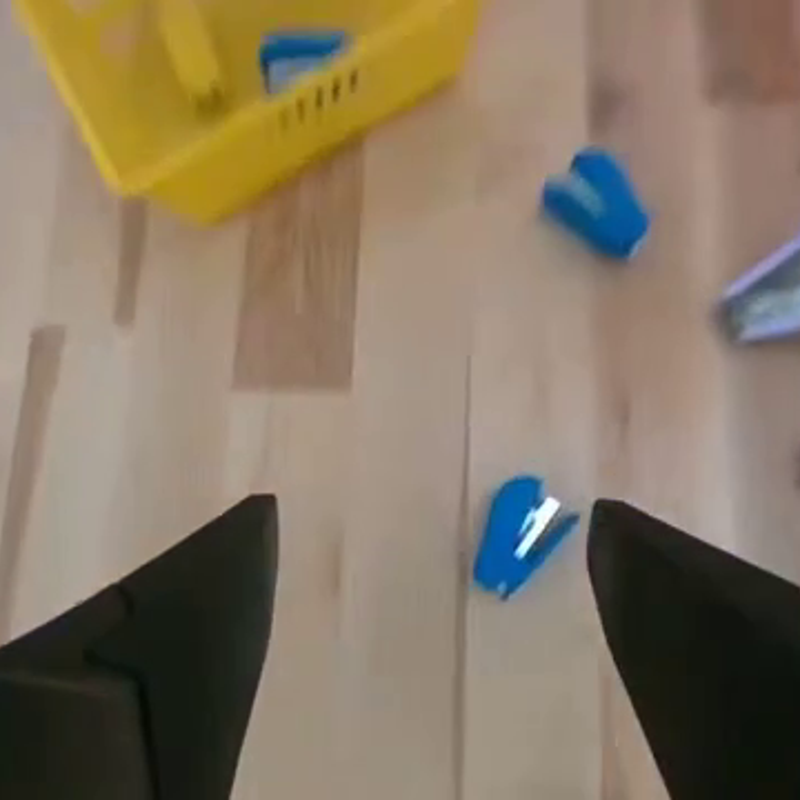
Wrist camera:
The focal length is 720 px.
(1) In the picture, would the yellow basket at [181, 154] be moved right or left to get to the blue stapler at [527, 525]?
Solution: right
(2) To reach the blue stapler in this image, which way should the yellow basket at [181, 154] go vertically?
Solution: down
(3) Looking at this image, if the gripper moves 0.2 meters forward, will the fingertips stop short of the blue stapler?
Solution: no
